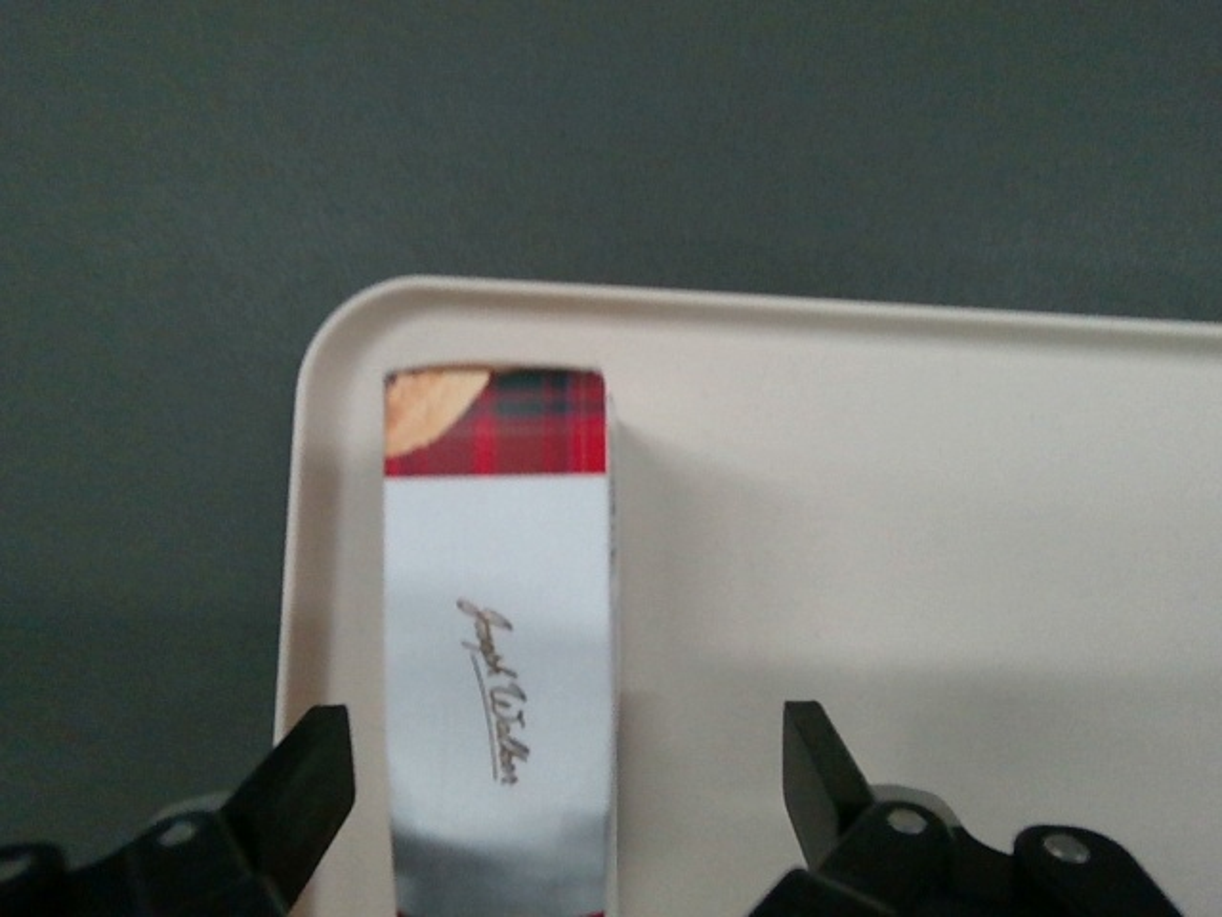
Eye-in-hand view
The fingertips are 4.3 centimetres off the table.
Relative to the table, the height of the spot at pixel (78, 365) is 0.0 centimetres.
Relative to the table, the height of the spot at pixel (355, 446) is 0.0 centimetres.
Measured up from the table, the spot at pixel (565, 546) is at 8.9 centimetres.
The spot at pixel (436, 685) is 9.0 centimetres above the table.
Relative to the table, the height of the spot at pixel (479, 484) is 9.0 centimetres.
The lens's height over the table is 20.7 centimetres.
